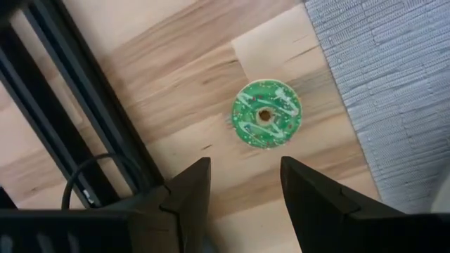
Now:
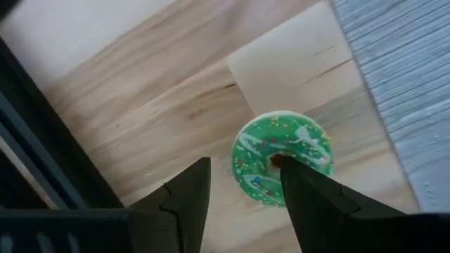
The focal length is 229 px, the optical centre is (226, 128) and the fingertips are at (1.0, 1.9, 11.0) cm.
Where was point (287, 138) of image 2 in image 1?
[269, 95]
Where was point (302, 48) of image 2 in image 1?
[285, 36]
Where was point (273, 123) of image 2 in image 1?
[260, 85]
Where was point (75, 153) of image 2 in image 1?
[117, 107]
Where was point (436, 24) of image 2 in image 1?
[375, 24]
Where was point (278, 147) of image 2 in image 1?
[263, 102]
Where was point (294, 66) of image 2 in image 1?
[279, 49]
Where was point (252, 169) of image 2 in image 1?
[245, 118]
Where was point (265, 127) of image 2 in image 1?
[255, 88]
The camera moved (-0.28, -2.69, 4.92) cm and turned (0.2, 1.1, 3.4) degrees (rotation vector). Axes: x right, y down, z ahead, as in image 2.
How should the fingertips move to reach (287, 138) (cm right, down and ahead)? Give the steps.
Same point in image 1: (269, 95)
Lens distortion: small
With the camera's turn undone = (269, 95) rotated by (-0.2, -1.1, -3.4) degrees = (262, 94)
Parallax in y = 94 - 138 = -44 px
Pixels from centre = 94 - 128 = -34 px
Depth = (focal length × move down - pixels from centre × move ahead) / parallax = (229 × (-2.69) - (-34) × 4.92) / (-44) = (-616.01 - (-167.28)) / (-44) = -448.73 / (-44) = 10.2 cm
Right of the camera = (x - centre x) × depth / focal length = (287 - 226) × 10.2 / 229 = 2.7 cm
Down from the camera = (y - centre y) × depth / focal length = (138 - 128) × 10.2 / 229 = 0.4 cm
From the fingertips = (right, down, depth) - fingertips = (2.7, 0.4, 10.2) - (1.0, 1.9, 11.0) = (1.7, -1.5, -0.8) cm
Between the fingers? maybe
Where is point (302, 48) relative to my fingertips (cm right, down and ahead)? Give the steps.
Same point in image 1: (285, 36)
Lens distortion: small
With the camera's turn undone = (285, 36) rotated by (-0.2, -1.1, -3.4) degrees = (275, 34)
Parallax in x = 275 - 302 = -27 px
Pixels from centre = 275 - 226 = 49 px
Depth = (focal length × move right - pixels from centre × move ahead) / parallax = (229 × (-0.28) - 49 × 4.92) / (-27) = (-64.12 - 241.08) / (-27) = -305.2 / (-27) = 11.3 cm
Right of the camera = (x - centre x) × depth / focal length = (302 - 226) × 11.3 / 229 = 3.8 cm
Down from the camera = (y - centre y) × depth / focal length = (48 - 128) × 11.3 / 229 = -3.9 cm
From the fingertips = (right, down, depth) - fingertips = (3.8, -3.9, 11.3) - (1.0, 1.9, 11.0) = (2.8, -5.8, 0.3) cm
Between the fingers? no
